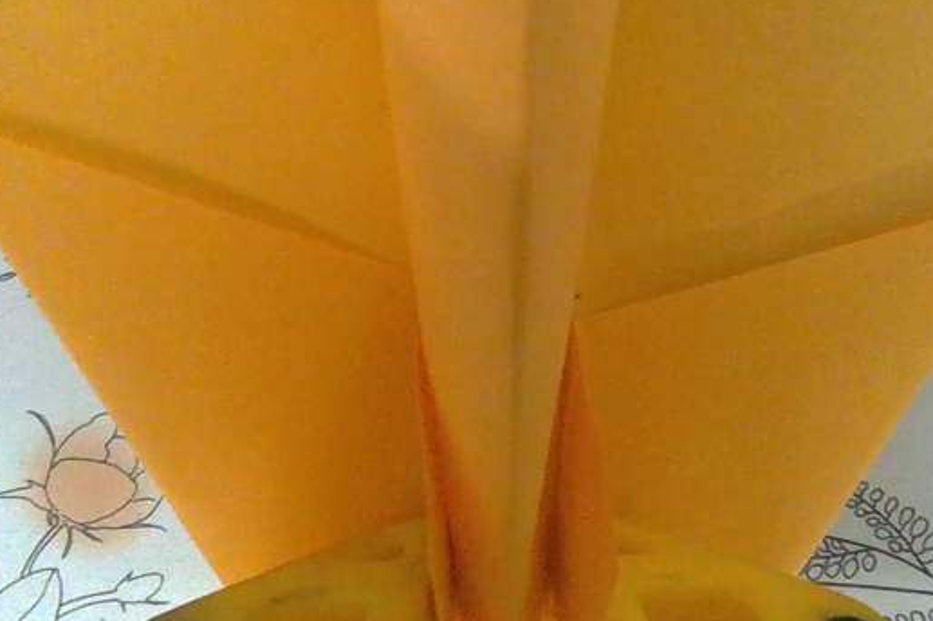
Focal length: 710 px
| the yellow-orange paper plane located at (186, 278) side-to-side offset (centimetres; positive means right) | -4 |
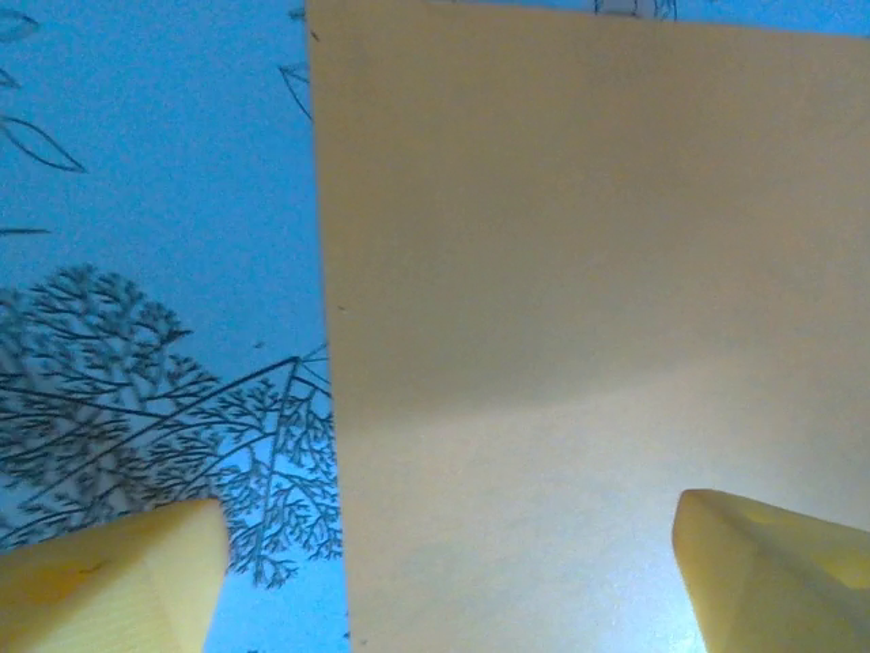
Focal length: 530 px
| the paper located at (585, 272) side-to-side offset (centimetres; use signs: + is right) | +3 |
